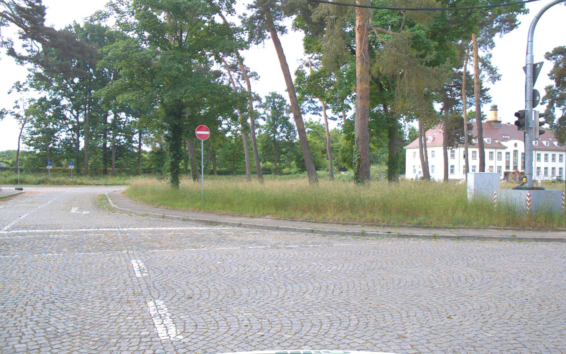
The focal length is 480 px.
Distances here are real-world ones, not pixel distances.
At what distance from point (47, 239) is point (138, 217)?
6.61m

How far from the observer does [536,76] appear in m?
15.0

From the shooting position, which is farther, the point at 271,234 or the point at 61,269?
the point at 271,234

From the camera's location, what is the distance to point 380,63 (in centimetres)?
1557

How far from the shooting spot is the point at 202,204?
18868mm

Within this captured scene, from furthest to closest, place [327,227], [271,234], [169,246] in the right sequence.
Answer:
[327,227] > [271,234] > [169,246]

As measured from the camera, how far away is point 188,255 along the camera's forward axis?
29.7ft

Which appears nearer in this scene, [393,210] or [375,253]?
[375,253]

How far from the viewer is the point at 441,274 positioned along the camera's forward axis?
24.6 feet

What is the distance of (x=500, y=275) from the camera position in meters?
7.41

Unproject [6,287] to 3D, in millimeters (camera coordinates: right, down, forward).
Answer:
(-3729, 1433, 6313)

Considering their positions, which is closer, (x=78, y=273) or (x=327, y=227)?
(x=78, y=273)

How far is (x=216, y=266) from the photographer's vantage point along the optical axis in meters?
8.00

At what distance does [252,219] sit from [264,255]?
675cm

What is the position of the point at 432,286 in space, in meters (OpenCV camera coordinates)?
(2.03, 1.50, 6.67)

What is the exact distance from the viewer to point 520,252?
9.87 metres

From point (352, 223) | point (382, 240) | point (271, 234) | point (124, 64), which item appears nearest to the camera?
point (382, 240)

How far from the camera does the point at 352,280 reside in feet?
23.3

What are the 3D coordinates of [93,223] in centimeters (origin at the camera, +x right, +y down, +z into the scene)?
(-604, 146, 1481)

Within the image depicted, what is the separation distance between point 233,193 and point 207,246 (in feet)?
27.3

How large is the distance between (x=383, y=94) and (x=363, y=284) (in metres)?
20.2

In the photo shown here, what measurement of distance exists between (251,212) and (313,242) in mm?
5625

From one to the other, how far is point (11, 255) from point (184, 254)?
3.22 metres
